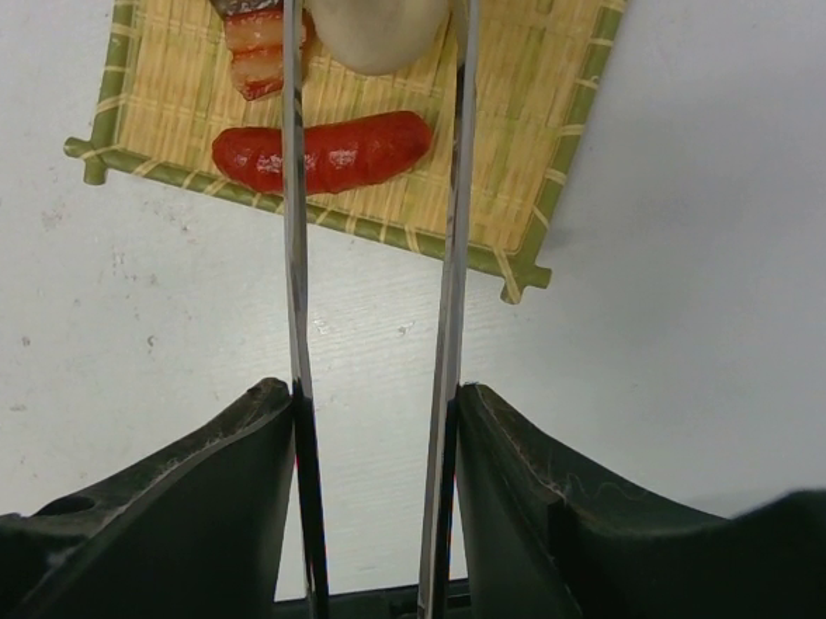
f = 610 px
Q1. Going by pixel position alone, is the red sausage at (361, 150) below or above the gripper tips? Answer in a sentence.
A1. The red sausage at (361, 150) appears above the gripper tips in the image.

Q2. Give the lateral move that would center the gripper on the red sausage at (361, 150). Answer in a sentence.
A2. The lateral shift required before the jaws line up with the red sausage at (361, 150) is 0.6 centimetres to the left.

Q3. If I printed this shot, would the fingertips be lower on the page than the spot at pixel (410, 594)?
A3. No.

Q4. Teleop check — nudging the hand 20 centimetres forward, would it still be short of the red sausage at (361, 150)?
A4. No

